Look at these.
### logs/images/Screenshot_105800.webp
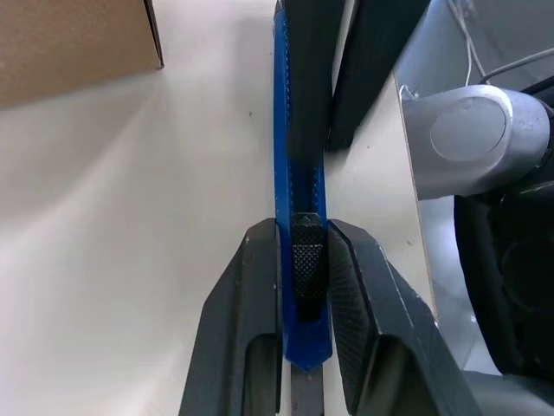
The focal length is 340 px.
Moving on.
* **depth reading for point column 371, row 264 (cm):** 7.0
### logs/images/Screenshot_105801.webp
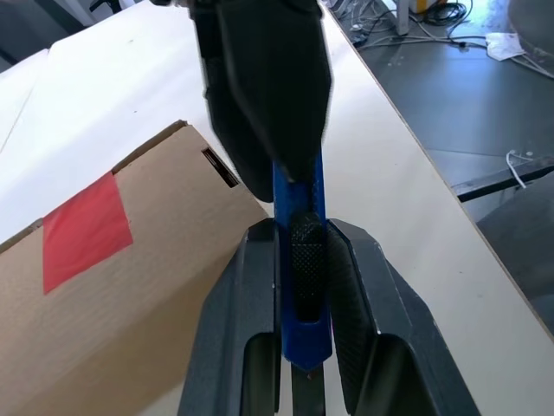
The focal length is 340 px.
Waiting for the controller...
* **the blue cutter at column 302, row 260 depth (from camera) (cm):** 8.9
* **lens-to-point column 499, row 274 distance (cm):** 17.2
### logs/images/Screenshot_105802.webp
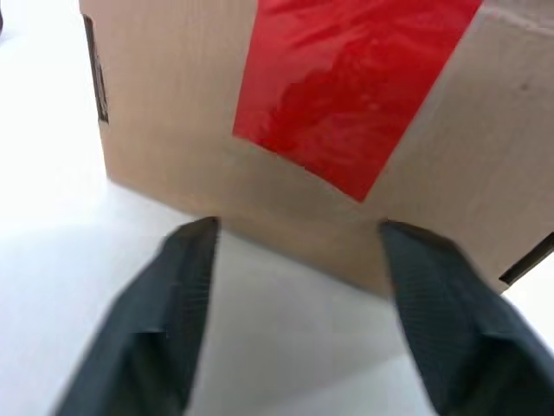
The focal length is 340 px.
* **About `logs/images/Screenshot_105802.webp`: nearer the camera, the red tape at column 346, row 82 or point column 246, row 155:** red tape at column 346, row 82
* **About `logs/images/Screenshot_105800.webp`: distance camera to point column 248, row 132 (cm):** 12.5
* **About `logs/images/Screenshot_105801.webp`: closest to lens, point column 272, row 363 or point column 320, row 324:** point column 272, row 363
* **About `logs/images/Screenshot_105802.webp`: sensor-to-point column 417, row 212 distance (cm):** 9.1
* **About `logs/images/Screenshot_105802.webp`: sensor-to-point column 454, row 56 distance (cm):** 6.5
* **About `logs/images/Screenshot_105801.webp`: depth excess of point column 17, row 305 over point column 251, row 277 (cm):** 5.8
